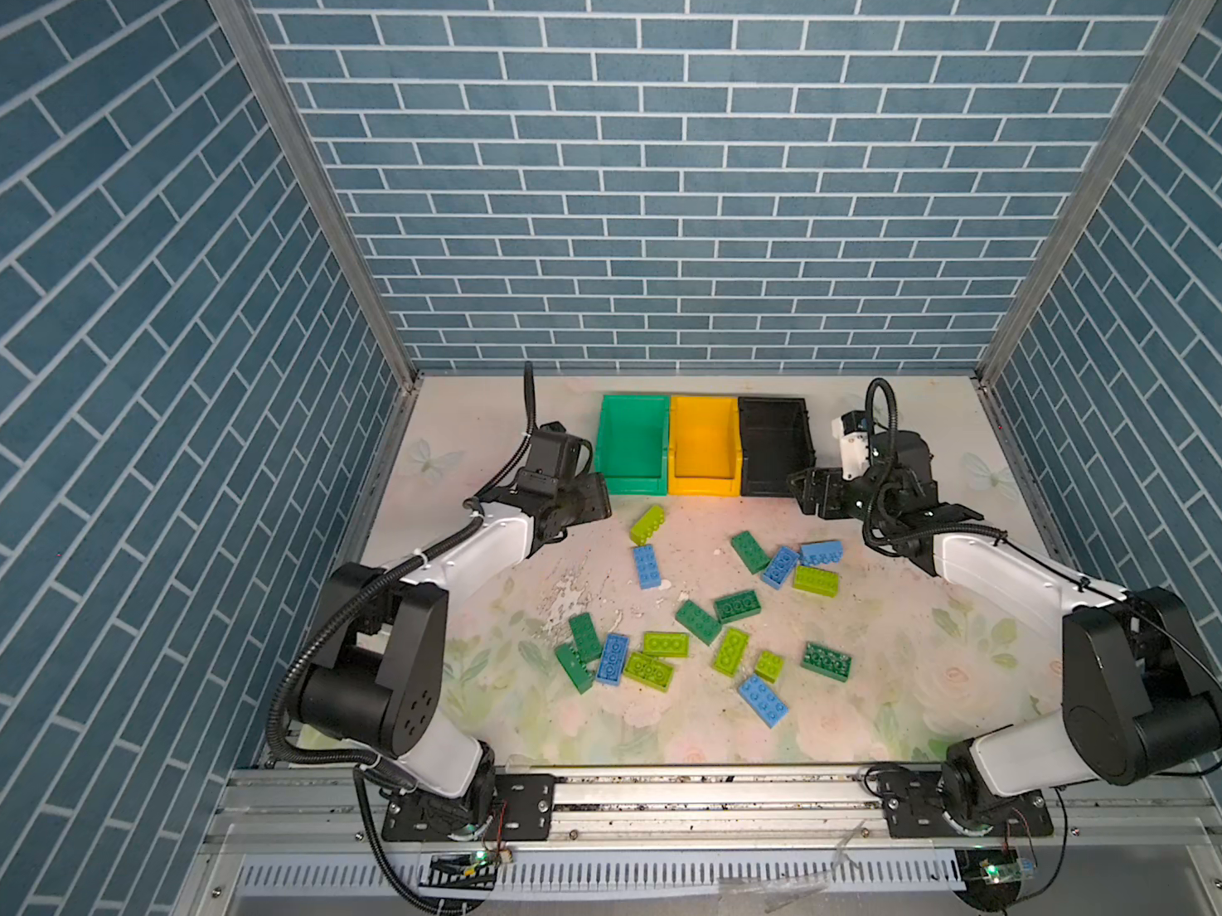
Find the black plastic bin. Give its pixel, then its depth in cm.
(787, 468), 90.5 cm
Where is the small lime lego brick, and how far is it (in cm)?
(770, 666), 85.3 cm
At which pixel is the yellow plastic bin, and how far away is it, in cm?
(705, 428), 112.9 cm
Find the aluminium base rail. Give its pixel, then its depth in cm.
(717, 844), 73.2 cm
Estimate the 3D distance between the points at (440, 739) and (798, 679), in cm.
49.3
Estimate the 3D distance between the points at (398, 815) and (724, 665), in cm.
44.7
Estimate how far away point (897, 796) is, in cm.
75.7
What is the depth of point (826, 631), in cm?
90.3
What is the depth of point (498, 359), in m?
1.248
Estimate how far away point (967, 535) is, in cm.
62.2
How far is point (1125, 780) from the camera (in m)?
0.447
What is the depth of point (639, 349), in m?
1.230
